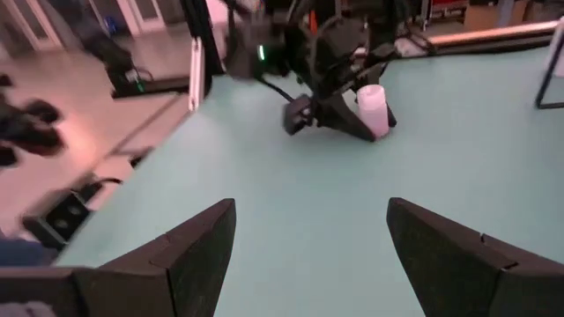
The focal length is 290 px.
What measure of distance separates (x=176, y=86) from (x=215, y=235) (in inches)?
25.50

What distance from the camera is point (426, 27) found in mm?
3389

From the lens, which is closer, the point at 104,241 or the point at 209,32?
the point at 104,241

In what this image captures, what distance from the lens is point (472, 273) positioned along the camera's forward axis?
64mm

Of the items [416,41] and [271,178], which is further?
[416,41]

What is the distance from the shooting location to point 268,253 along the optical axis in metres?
0.245

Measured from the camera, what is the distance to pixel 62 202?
0.286 m

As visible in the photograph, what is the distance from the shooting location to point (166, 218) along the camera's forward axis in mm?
300

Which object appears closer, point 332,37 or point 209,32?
point 332,37

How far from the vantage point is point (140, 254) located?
0.206ft

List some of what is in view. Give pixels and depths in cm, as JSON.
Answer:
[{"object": "bottle", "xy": [372, 109], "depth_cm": 34.1}]

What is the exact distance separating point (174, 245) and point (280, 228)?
20.4 centimetres

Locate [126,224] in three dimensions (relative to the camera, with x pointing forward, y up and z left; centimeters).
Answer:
(30.3, -6.9, 16.8)

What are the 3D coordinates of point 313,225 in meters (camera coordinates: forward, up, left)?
(0.261, -0.061, -0.028)

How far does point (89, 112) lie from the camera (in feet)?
10.609

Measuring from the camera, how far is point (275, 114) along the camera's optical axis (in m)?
0.461

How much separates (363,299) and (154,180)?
0.283m

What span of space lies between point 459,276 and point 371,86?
0.312 metres
